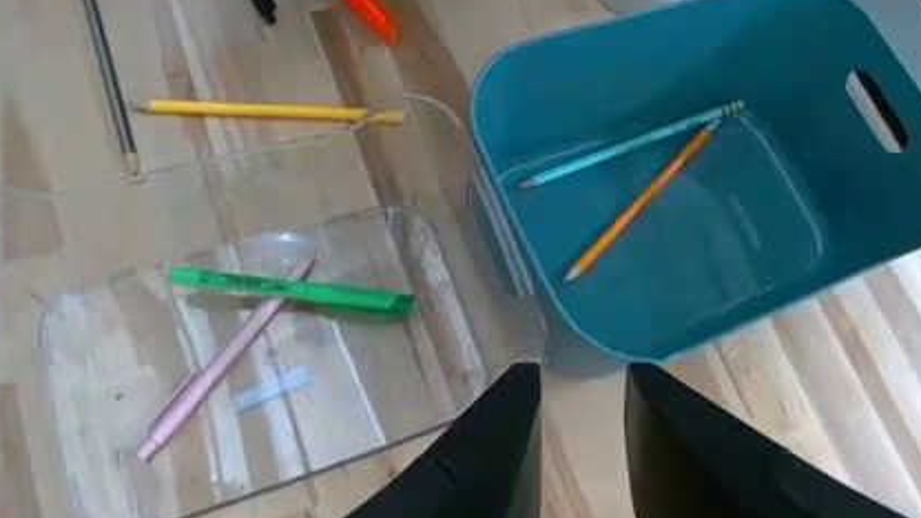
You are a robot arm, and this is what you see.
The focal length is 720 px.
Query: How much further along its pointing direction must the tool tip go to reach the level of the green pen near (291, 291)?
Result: ~30cm
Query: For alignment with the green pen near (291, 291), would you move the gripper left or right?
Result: left
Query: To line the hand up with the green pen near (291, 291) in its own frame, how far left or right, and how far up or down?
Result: left by 15cm, down by 11cm
